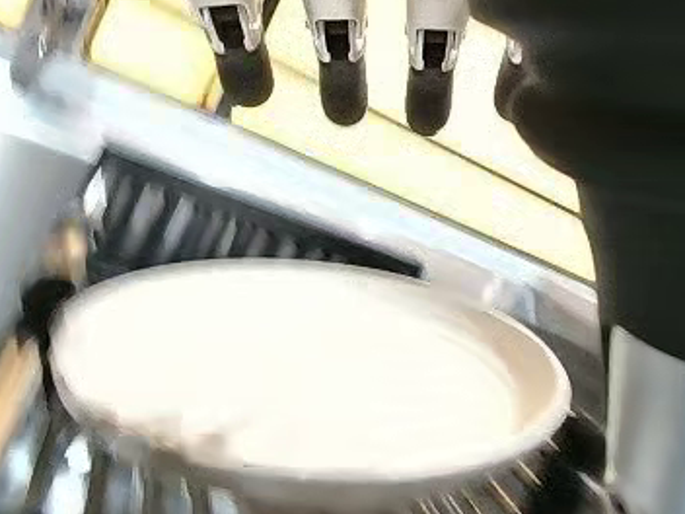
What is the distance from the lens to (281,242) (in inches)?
16.15

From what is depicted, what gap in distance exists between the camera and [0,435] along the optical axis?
0.130 meters

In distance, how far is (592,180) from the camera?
61 mm

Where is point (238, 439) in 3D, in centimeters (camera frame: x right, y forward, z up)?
(-3.2, 19.9, -5.7)

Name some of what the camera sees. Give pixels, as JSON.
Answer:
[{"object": "plate", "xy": [310, 370]}]

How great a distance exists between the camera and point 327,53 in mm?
162

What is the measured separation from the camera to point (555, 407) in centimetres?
24.3

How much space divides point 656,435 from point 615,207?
0.029 m

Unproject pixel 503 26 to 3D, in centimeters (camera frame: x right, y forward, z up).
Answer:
(1.7, 6.1, 2.4)

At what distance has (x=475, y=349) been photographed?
0.301 meters

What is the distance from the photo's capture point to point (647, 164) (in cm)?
5.6

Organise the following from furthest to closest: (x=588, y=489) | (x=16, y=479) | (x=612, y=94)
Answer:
(x=588, y=489) → (x=16, y=479) → (x=612, y=94)

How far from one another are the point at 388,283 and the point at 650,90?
0.968 feet

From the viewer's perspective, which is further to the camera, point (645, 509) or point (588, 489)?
point (588, 489)

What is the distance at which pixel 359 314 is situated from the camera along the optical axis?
1.030 ft

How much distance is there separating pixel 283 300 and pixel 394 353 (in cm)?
6.1

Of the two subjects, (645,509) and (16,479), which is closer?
(645,509)

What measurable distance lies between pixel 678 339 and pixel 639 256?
0.034ft
